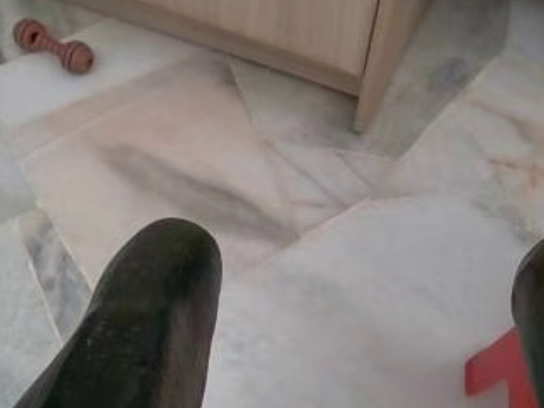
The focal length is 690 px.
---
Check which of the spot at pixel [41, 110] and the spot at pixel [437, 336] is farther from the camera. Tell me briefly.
The more distant is the spot at pixel [41, 110].
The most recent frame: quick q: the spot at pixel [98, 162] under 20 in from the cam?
No
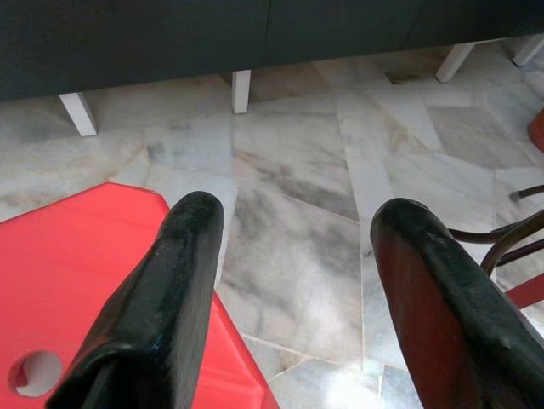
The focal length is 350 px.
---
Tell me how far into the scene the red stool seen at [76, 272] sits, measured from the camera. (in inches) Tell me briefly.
10.9 in or so.
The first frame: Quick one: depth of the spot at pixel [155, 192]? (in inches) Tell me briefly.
Close to 31.5 in.
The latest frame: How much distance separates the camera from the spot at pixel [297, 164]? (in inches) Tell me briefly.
36.5 in.
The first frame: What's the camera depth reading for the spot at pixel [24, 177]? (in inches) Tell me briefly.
Roughly 31.6 in from the viewpoint.
